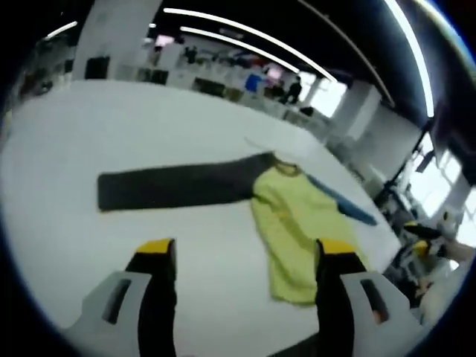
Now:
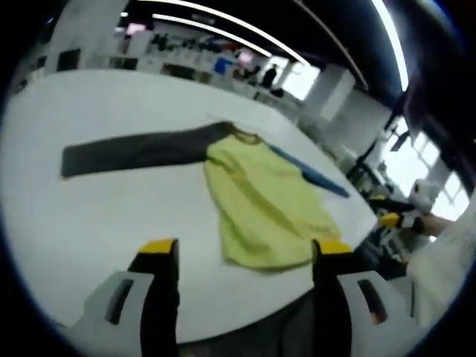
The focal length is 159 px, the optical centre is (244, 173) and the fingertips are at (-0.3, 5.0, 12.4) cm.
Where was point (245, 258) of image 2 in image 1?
[289, 294]
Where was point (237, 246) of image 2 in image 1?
[283, 283]
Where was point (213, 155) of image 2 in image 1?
[259, 191]
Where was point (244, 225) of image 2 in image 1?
[288, 263]
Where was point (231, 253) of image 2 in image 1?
[278, 291]
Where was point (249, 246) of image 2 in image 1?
[293, 282]
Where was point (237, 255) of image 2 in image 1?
[283, 292]
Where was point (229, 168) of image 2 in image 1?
[274, 205]
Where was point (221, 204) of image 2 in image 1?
[269, 245]
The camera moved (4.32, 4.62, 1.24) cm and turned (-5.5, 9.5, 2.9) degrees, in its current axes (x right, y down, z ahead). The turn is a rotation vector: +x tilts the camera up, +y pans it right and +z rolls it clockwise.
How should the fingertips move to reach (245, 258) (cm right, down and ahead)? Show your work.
In image 1: (289, 294)
Lens distortion: too large to triangulate
Depth by eye ≈ 19.6 cm
Right of the camera ≈ 0.1 cm
Down from the camera ≈ 11.6 cm
Offset = (right, down, depth) - fingertips = (0.1, 11.6, 19.6) - (-0.3, 5.0, 12.4) = (0.4, 6.6, 7.2) cm
Between the fingers? no
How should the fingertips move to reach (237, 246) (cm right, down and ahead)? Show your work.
In image 1: (283, 283)
Lens distortion: too large to triangulate
Depth by eye ≈ 20.7 cm
Right of the camera ≈ -1.0 cm
Down from the camera ≈ 10.2 cm
Offset = (right, down, depth) - fingertips = (-1.0, 10.2, 20.7) - (-0.3, 5.0, 12.4) = (-0.7, 5.2, 8.3) cm
Between the fingers? no
